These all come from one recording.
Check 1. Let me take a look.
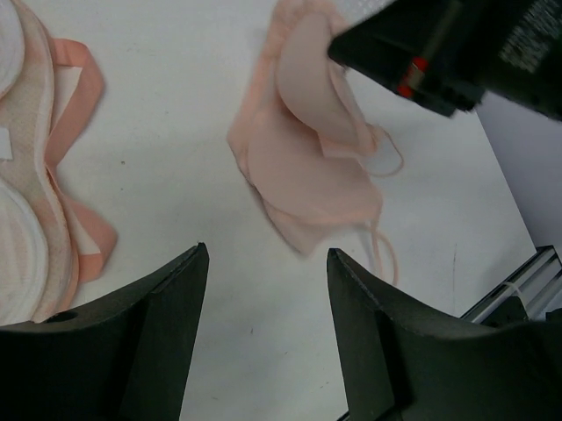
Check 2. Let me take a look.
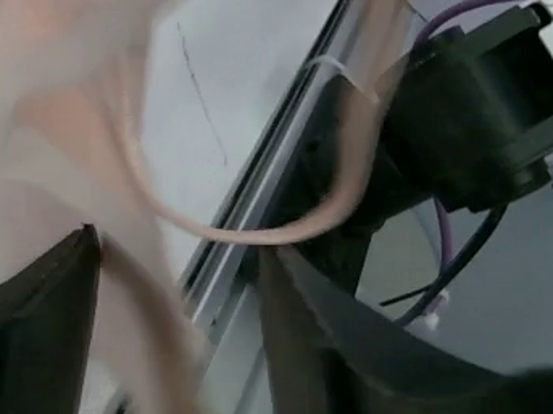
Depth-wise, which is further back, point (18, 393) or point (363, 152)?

point (363, 152)

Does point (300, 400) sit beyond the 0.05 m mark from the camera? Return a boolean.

true

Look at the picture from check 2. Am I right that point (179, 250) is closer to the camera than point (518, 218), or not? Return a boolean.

true

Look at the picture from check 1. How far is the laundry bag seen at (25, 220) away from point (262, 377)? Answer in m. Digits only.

0.215

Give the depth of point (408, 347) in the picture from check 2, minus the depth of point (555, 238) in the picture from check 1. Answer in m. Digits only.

-0.521

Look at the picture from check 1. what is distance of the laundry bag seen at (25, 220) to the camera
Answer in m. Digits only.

0.221

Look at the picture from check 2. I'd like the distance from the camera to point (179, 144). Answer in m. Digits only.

0.343

